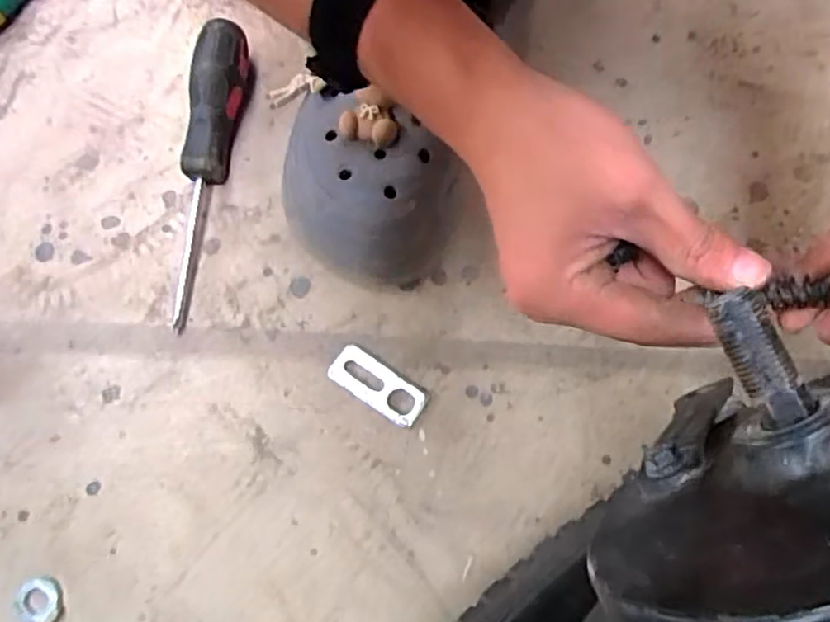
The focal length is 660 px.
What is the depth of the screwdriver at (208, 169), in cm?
41.9
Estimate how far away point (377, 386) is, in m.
0.38
